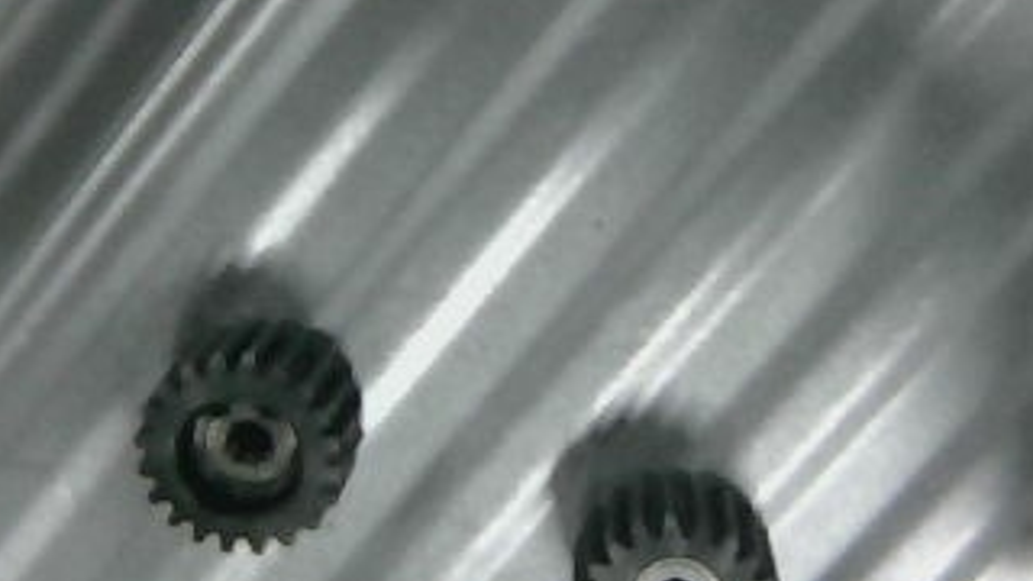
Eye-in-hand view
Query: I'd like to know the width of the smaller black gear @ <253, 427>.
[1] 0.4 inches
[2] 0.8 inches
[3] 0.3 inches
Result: 2
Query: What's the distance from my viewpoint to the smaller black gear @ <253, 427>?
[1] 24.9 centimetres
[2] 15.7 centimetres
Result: 2
